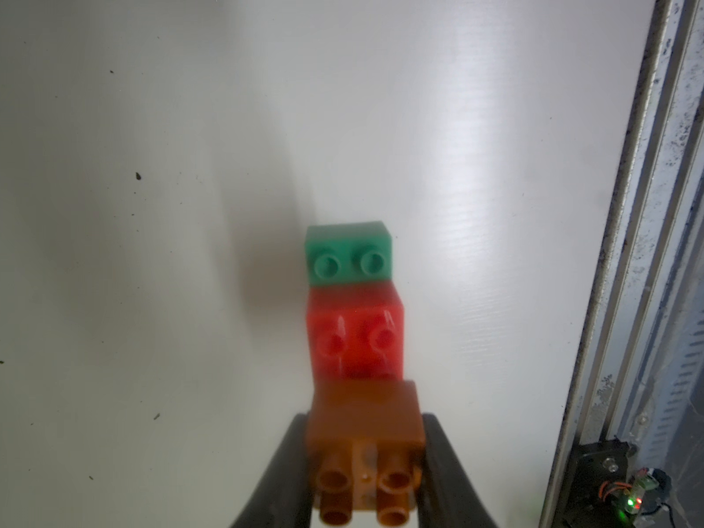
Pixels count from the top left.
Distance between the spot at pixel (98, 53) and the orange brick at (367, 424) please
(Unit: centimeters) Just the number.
20.3
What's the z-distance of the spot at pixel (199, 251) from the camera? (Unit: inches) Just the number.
7.6
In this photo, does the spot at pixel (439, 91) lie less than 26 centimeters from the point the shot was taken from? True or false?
true
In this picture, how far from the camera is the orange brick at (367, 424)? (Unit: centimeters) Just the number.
7.8
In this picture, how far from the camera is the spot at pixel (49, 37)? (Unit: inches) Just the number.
5.8
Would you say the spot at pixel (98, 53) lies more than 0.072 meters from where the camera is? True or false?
true
